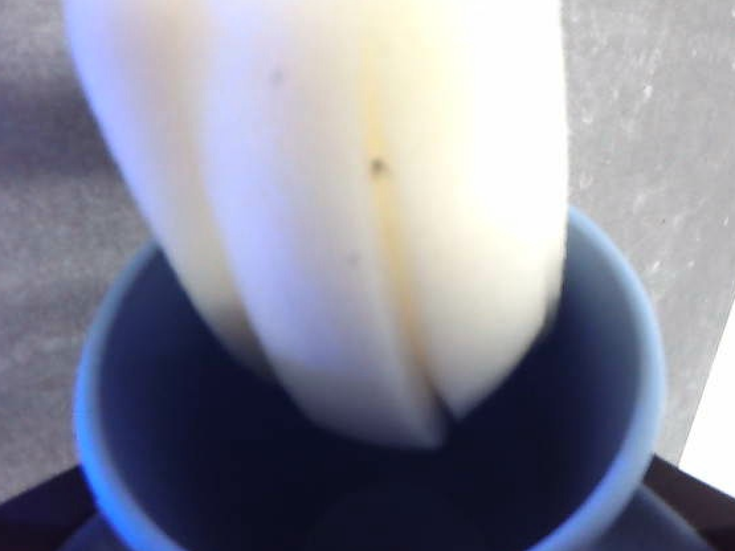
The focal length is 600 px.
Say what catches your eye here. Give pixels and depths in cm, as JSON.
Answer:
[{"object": "lobed sponge", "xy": [343, 199], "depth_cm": 6.5}]

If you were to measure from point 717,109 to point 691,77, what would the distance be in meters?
0.07

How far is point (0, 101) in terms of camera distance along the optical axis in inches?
5.18

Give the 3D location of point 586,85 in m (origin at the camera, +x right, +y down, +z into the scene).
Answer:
(0.109, -0.095, 0.301)

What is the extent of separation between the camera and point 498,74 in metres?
0.07

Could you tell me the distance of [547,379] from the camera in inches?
4.18

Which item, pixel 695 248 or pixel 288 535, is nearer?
pixel 288 535

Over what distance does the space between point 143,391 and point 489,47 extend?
6.5 cm

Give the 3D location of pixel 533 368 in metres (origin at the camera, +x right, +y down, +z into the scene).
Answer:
(0.031, 0.018, 0.112)

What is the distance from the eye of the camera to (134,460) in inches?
3.04

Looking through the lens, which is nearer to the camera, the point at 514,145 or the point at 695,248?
the point at 514,145

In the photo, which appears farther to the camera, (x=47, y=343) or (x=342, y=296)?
(x=47, y=343)

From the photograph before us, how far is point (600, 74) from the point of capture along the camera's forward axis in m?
0.31

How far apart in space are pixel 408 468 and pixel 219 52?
0.395 feet

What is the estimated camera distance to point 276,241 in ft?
0.23

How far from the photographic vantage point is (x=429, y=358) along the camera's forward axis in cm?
8.3

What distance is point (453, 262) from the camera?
73mm

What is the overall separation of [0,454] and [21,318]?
0.04 metres
